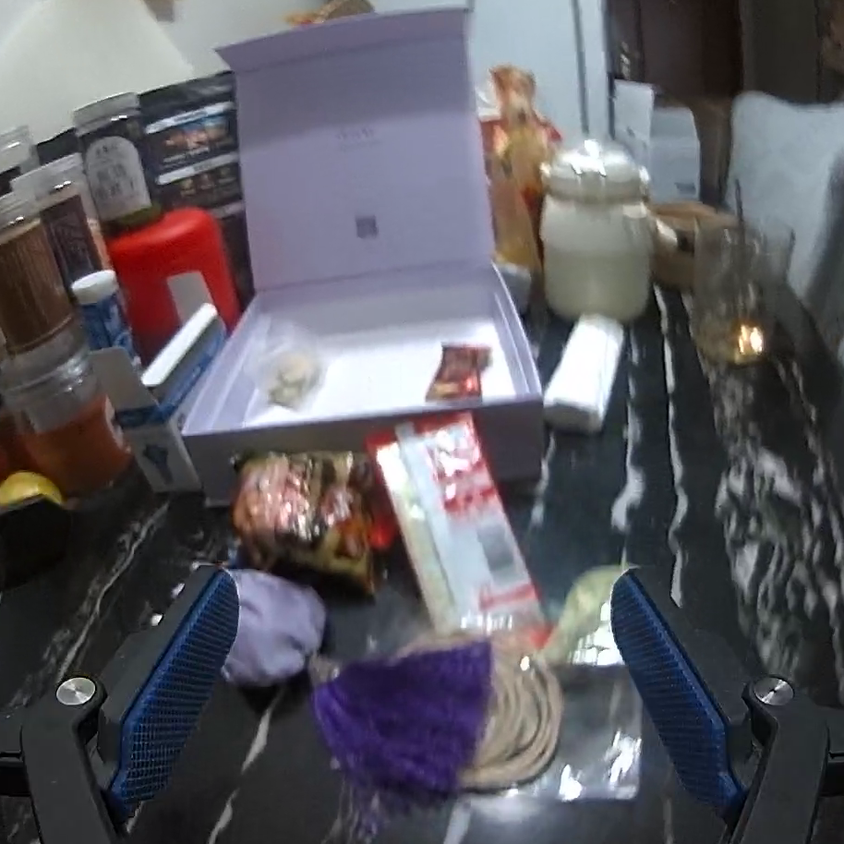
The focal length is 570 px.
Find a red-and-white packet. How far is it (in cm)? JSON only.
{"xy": [464, 554], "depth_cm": 27.0}
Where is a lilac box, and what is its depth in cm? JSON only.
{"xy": [362, 146], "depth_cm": 46.8}
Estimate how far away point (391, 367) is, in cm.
46.6
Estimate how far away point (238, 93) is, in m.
0.46
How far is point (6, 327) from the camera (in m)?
0.30
